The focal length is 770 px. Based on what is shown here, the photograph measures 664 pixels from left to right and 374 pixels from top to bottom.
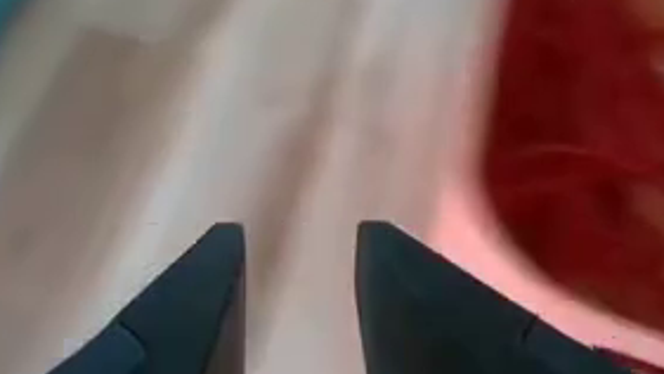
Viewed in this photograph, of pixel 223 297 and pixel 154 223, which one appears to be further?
pixel 154 223

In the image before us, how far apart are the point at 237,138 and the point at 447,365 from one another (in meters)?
0.16

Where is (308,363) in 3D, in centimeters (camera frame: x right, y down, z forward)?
(-0.7, 4.4, 19.8)

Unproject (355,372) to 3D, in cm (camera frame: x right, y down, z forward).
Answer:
(0.5, 4.6, 19.9)

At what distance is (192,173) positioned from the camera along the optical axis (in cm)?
22.1

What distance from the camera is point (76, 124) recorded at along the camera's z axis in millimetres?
222

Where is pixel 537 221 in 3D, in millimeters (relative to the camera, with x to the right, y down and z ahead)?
(51, 8, 203)

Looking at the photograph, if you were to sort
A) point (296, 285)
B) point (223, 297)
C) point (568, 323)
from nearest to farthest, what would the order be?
point (223, 297) → point (568, 323) → point (296, 285)

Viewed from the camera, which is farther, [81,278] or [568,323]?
[81,278]

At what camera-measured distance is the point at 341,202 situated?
0.23 m

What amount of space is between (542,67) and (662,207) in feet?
0.19

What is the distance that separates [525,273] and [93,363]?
106mm

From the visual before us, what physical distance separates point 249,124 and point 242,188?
0.02 meters

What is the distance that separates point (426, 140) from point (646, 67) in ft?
0.25

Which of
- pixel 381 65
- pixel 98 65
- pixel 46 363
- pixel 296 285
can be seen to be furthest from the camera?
pixel 381 65

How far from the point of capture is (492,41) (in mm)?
197

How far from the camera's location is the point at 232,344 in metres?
0.08

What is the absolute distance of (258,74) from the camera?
0.25 m

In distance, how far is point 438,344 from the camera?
77mm

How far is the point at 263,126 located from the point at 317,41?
0.141ft

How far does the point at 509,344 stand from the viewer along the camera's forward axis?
0.239ft

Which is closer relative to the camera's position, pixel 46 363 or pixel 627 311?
pixel 46 363

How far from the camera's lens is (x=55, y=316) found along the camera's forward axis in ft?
0.62
